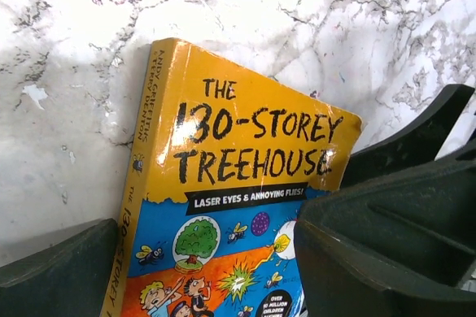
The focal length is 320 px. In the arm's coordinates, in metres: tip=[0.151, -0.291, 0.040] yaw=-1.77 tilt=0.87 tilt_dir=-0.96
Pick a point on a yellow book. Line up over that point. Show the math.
Yellow book: pixel (233, 147)
Going straight down, the gripper lands at: (196, 224)
Error right in the picture ≈ 0.022 m
Error up in the picture ≈ 0.035 m
Picture right, in the arm's axes = (cos(yaw), sin(yaw)) = (cos(-1.77), sin(-1.77)) = (-0.198, -0.980)
Picture up, in the arm's axes = (-sin(yaw), cos(yaw)) = (0.980, -0.198)
Move = error right × picture right + error up × picture up = 0.022 × (-0.198, -0.980) + 0.035 × (0.980, -0.198) = (0.030, -0.028) m
Goal = tip + move = (0.151, -0.291) + (0.030, -0.028) = (0.181, -0.319) m
Length of the move = √(0.030² + (-0.028)²) = 0.041 m
Lined up already (within 0.02 m)? 0.041 ≥ 0.02, so no
